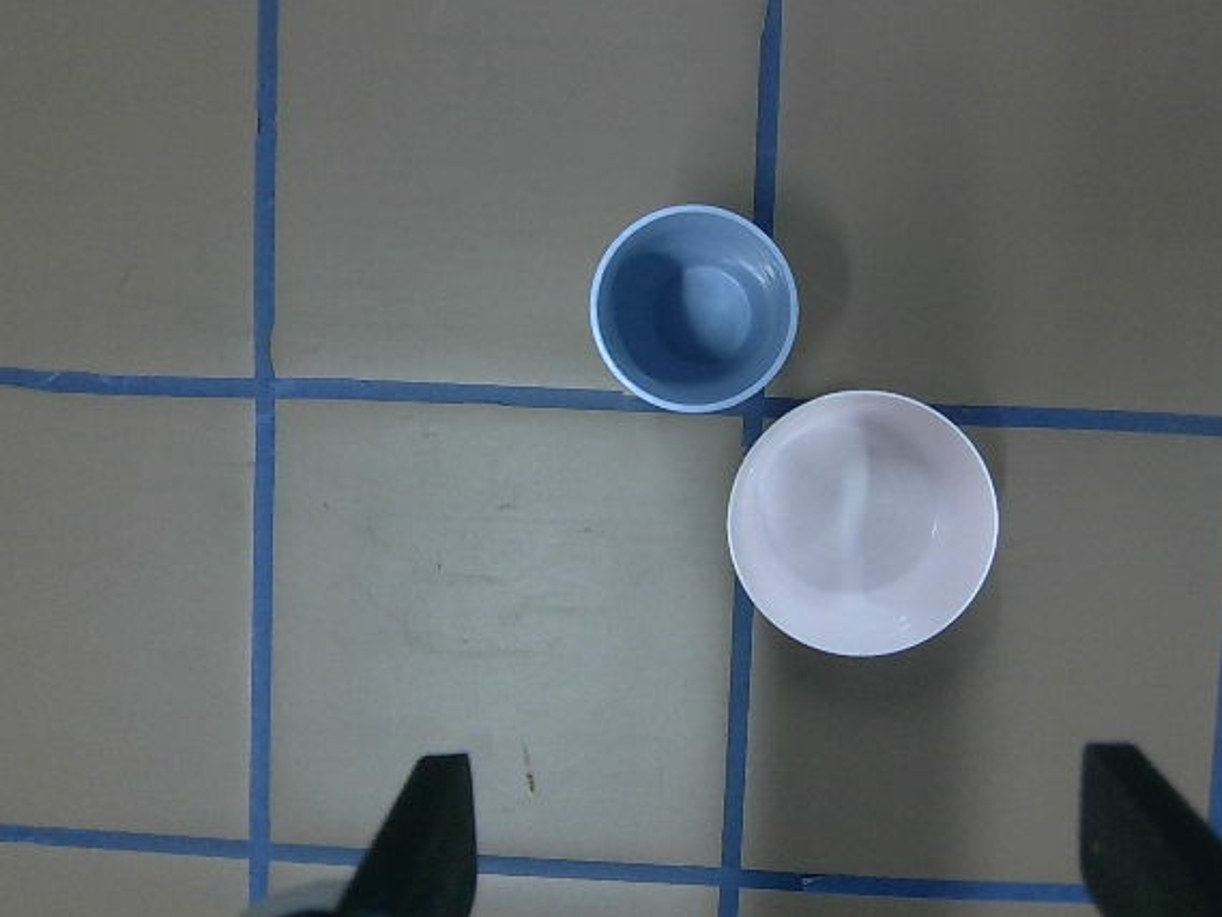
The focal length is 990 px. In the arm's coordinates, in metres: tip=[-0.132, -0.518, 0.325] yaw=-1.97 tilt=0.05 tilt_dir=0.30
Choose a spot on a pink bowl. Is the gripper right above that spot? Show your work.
Pink bowl: at (862, 522)
Spot straight below the gripper: (741, 489)
Gap right in the image: about 0.060 m
Gap up in the image: about -0.018 m
Image right, in the arm's axes = (cos(yaw), sin(yaw)) = (cos(-1.97), sin(-1.97)) = (-0.389, -0.921)
Image up, in the arm's axes = (-sin(yaw), cos(yaw)) = (0.921, -0.389)
Move = gap right * image right + gap up * image up = 0.060 * (-0.389, -0.921) + (-0.018) * (0.921, -0.389) = (-0.040, -0.048) m
New position = tip + move = (-0.132, -0.518) + (-0.040, -0.048) = (-0.172, -0.566) m
Distance to move = sqrt((-0.040)^2 + (-0.048)^2) = 0.062 m
Lined up (within 0.02 m)? 0.062 >= 0.02, so no
